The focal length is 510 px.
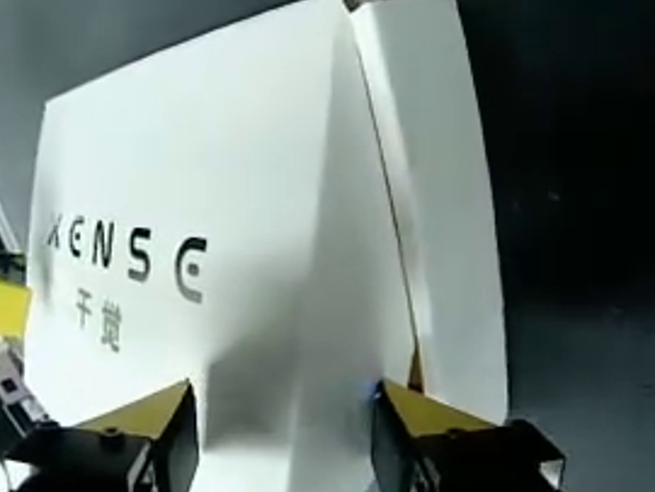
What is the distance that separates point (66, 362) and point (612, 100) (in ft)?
0.673

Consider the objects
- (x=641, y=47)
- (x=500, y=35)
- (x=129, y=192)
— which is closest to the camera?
(x=641, y=47)

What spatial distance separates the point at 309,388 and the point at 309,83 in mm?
65

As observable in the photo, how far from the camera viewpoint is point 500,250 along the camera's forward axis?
0.139 m

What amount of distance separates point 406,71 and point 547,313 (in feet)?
0.267

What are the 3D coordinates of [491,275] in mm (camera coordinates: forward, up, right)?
(138, -8, 46)

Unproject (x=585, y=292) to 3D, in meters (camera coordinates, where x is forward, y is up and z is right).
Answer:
(0.126, -0.013, 0.070)

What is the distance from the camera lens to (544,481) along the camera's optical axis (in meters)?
0.075

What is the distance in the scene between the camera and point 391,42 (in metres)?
0.100

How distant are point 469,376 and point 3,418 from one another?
3399mm

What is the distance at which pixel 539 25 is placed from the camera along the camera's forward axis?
4.01 inches

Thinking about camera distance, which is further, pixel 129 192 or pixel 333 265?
pixel 129 192

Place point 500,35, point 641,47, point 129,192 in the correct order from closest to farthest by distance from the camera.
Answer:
point 641,47
point 500,35
point 129,192

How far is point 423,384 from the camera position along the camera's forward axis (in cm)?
12.9

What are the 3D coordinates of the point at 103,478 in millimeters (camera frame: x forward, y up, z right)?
(70, -38, -35)

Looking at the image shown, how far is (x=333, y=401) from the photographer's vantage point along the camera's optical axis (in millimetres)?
111

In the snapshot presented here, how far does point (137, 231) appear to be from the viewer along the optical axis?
0.481 ft

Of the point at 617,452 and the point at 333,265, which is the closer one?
the point at 333,265

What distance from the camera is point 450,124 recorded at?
11.6 centimetres

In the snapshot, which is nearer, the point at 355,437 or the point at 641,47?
the point at 641,47

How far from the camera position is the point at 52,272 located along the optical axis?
19.6 cm

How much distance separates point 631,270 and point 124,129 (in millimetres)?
157

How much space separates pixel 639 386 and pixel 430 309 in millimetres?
72
